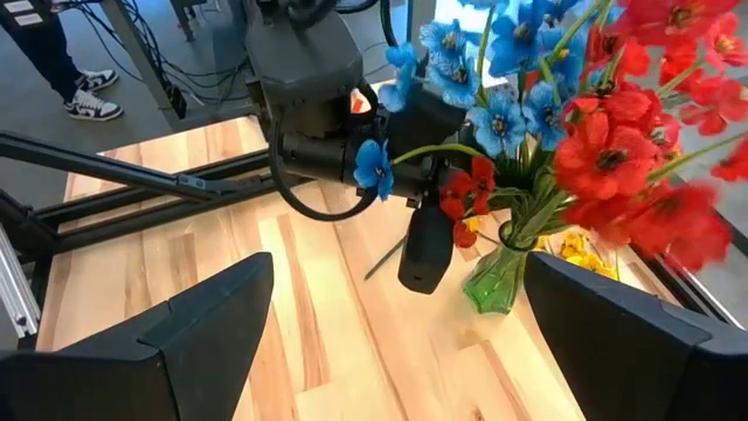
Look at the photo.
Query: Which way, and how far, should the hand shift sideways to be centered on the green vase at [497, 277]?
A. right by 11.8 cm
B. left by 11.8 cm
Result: A.
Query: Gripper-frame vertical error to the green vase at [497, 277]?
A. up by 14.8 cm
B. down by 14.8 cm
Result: B.
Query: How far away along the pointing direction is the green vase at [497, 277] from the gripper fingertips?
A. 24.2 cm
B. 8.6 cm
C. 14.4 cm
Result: A.
